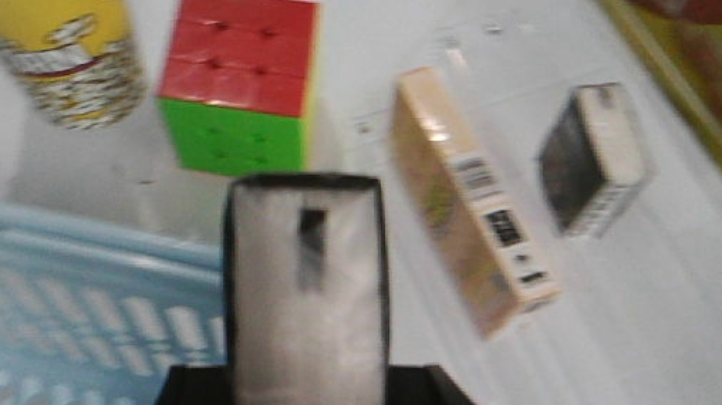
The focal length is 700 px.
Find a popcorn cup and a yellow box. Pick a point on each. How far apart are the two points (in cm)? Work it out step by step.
Popcorn cup: pixel (46, 4), depth: about 36.8 cm
Yellow box: pixel (503, 279), depth: about 37.7 cm
Difference in the image plane: about 28.2 cm
Depth difference = 37.7 - 36.8 = 0.9 cm
Total distance = sqrt(difference in the image plane^2 + depth difference^2) = sqrt(28.2^2 + 0.9^2) = 28.2 cm
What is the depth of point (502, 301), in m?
0.39
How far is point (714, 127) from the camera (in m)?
0.33
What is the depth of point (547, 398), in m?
0.43
